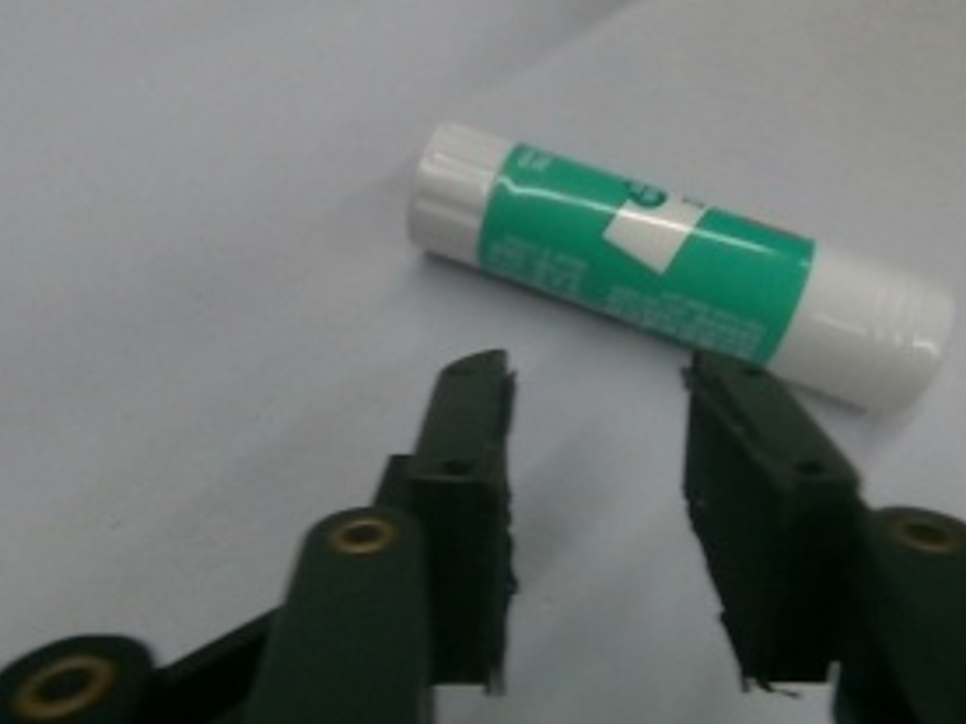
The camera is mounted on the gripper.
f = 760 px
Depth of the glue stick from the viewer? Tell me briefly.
5.2 inches.
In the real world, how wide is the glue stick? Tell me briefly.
My estimate is 1.0 inches.
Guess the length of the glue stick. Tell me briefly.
I'd put the glue stick at 3.9 inches.
